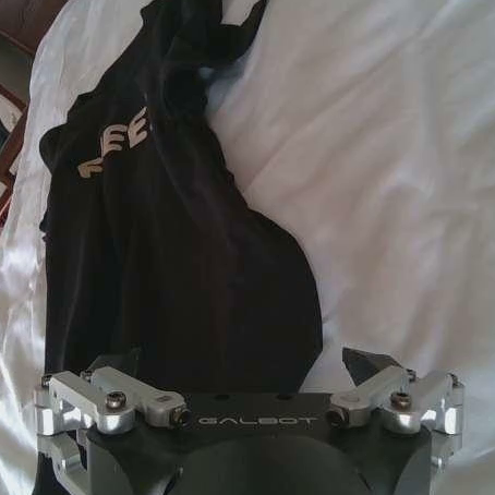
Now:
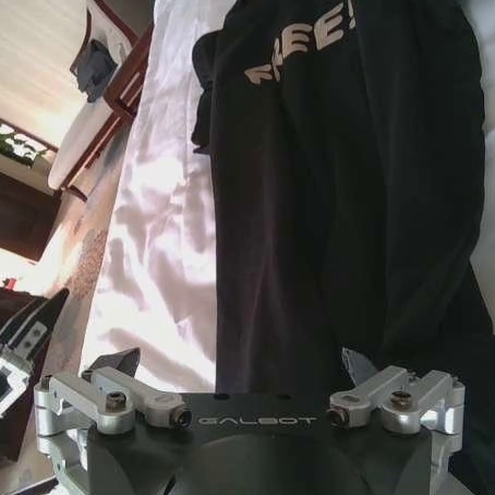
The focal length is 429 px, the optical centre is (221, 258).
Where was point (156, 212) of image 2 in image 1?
[19, 295]
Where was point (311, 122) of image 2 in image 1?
[119, 215]
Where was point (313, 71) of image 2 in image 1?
[125, 167]
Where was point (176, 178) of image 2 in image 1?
[33, 262]
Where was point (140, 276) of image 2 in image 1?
[1, 362]
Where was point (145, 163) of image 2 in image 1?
[11, 246]
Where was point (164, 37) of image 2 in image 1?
[35, 118]
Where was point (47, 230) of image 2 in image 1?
out of view
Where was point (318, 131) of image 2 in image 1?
[124, 223]
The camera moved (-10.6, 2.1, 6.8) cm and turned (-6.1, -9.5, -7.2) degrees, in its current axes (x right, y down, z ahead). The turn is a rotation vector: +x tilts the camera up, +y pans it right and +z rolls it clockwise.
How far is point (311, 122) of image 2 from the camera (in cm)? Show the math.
Match in image 1: (119, 215)
Lens distortion: small
Corrected for the turn = (119, 215) rotated by (6.1, 9.5, 7.2) degrees = (200, 162)
Shift in x = 200 - 311 = -111 px
Pixels from centre = 200 - 221 = -21 px
Depth = (focal length * move right - pixels from centre * move ahead) / shift = (429 * (-10.6) - (-21) * 6.8) / (-111) = (-4547.4 - (-142.8)) / (-111) = -4404.6 / (-111) = 39.7 cm
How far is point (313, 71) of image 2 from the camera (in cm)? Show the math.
Match in image 1: (125, 167)
Lens distortion: small
Corrected for the turn = (125, 167) rotated by (6.1, 9.5, 7.2) degrees = (211, 113)
Shift in x = 211 - 313 = -102 px
Pixels from centre = 211 - 221 = -10 px
Depth = (focal length * move right - pixels from centre * move ahead) / shift = (429 * (-10.6) - (-10) * 6.8) / (-102) = (-4547.4 - (-68)) / (-102) = -4479.4 / (-102) = 43.9 cm
